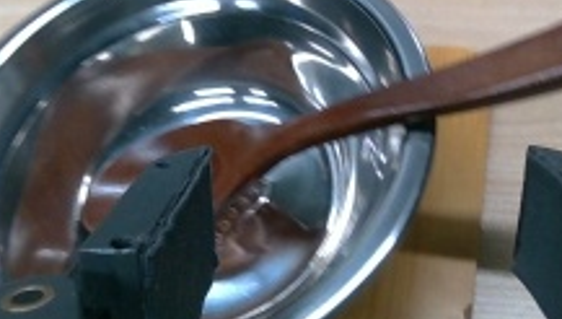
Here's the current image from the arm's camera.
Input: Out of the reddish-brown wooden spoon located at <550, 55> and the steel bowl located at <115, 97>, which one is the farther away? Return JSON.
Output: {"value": "steel bowl"}
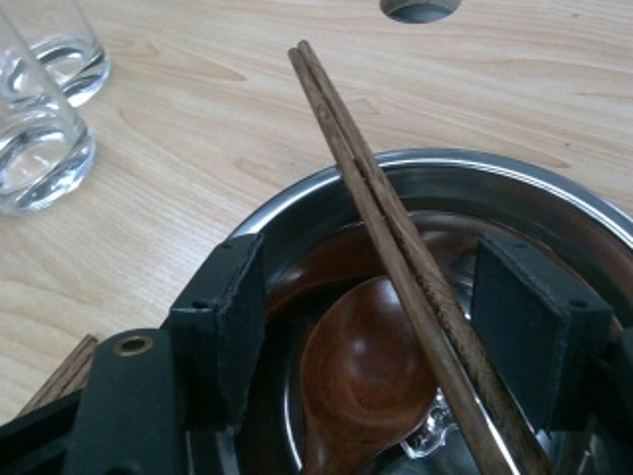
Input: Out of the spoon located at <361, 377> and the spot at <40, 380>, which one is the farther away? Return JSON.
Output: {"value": "spot at <40, 380>"}
